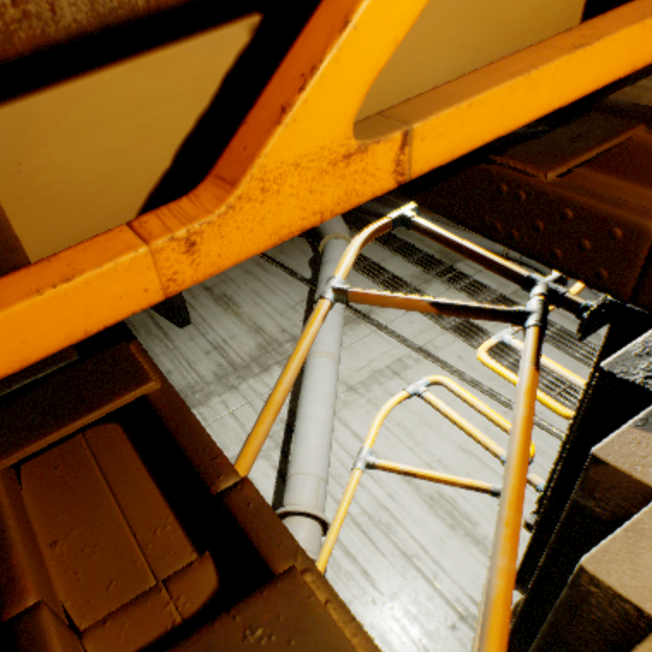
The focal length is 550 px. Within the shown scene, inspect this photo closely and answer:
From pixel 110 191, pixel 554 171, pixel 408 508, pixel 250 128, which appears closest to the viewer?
pixel 250 128

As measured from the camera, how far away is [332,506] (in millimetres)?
7452

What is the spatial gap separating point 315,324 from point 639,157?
1431mm

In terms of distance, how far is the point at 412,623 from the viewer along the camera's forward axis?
626 cm

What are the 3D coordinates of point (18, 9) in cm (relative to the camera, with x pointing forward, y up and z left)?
(71, 41, 41)

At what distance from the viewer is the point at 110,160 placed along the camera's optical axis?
1.07 metres

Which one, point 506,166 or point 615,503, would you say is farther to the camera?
point 615,503

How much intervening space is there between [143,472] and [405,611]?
607cm

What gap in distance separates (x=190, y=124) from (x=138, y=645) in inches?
41.1

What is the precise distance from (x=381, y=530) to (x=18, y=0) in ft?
23.8

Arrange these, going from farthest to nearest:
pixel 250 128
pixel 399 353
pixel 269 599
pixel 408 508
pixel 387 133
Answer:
pixel 399 353 → pixel 408 508 → pixel 387 133 → pixel 250 128 → pixel 269 599

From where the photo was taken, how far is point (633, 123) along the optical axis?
6.62ft

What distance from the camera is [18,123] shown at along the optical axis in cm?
94

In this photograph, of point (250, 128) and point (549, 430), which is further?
point (549, 430)

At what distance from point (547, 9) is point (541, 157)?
41 cm

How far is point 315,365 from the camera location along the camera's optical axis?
776 centimetres

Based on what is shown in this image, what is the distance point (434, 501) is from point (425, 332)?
3.39 meters

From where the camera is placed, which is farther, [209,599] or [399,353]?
[399,353]

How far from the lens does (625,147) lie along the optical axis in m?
2.04

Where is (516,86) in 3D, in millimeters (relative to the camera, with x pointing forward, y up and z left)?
(1157, 438, -341)

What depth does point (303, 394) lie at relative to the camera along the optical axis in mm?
7433

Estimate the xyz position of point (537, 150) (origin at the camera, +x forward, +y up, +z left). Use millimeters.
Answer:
(1940, 537, -642)

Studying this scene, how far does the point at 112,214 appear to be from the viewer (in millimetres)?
1124
